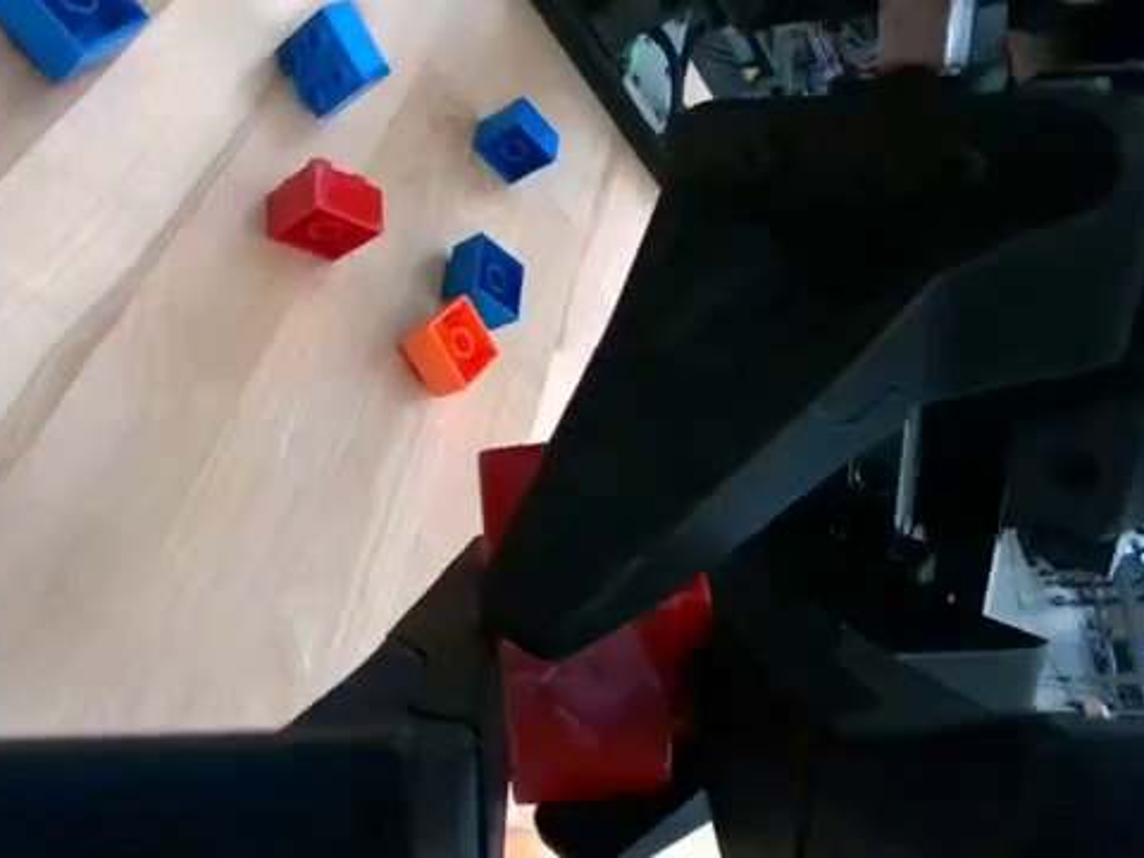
With pixel columns counted from the left edge, is the centre column minus the red block located at x=325, y=206's column positive or negative? Positive
If you crop this photo a little at a time from the top edge, which of the orange cube located at x=446, y=346 or the blue block located at x=330, y=58 gets cut off first? The blue block
If the camera wanted to lean toward the red block located at x=325, y=206, which way would it lean, left or right? Left
